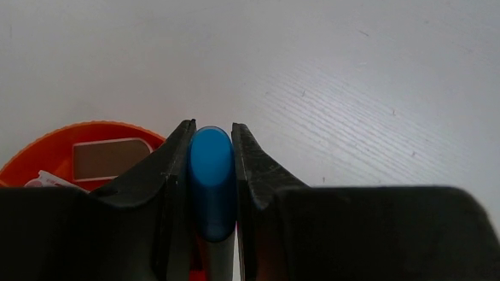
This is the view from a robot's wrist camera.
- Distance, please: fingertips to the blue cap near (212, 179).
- 49 millimeters
